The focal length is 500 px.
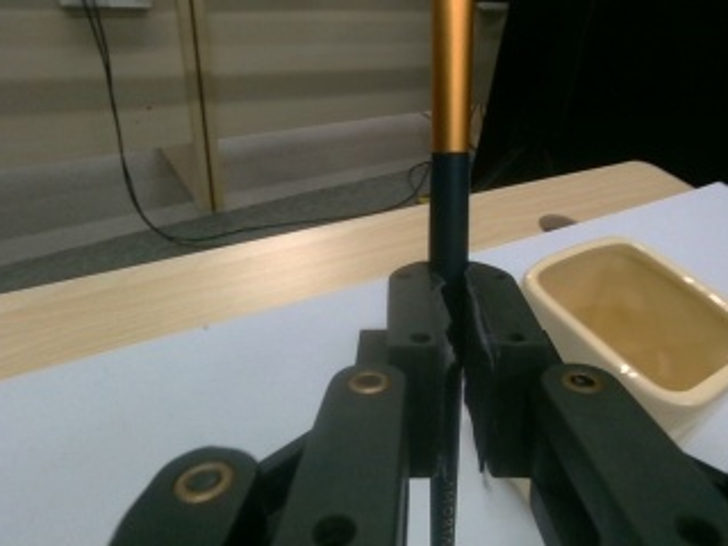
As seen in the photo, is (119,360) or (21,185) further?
(21,185)

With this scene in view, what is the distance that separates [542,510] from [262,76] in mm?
1412

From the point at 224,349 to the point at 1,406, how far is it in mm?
107

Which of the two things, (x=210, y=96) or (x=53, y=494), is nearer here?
(x=53, y=494)

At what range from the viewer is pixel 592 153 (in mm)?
1330

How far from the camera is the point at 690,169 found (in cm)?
105.0

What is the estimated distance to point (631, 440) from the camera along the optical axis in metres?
0.057

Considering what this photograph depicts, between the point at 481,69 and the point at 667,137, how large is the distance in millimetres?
763

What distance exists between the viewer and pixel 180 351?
291 mm

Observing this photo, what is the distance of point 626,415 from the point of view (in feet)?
0.202

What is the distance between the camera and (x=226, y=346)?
0.975 ft

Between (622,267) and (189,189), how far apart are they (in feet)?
4.860

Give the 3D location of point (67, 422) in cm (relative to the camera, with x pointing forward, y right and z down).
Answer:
(25.3, -14.5, 7.3)

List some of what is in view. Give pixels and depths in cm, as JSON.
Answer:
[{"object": "brush", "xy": [449, 126], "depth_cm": 9.2}, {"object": "cream cup", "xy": [644, 331], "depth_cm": 23.8}]

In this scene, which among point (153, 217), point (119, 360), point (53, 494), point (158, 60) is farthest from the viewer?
point (153, 217)

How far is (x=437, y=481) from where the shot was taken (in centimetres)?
9.3

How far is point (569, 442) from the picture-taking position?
0.199 ft

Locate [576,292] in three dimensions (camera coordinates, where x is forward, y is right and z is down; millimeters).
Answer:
(241, 107, 10)
